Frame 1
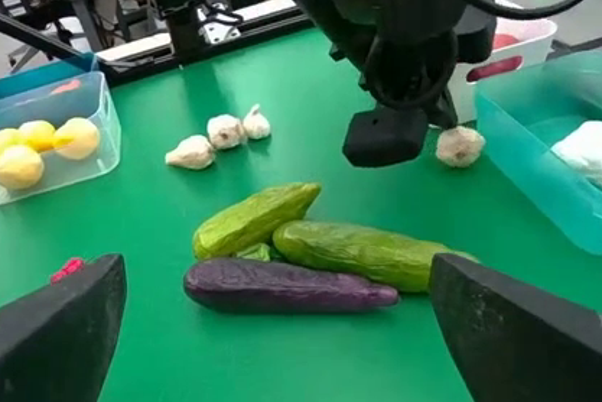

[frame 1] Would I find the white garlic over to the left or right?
left

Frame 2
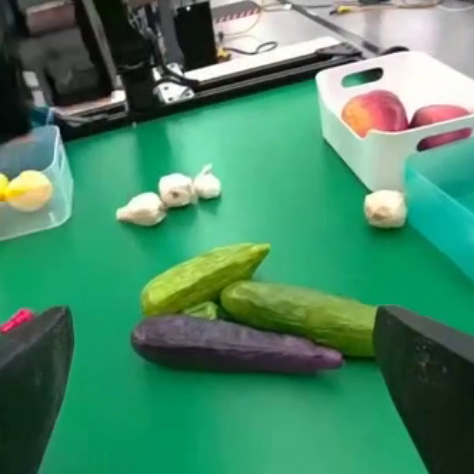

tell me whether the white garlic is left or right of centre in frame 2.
right

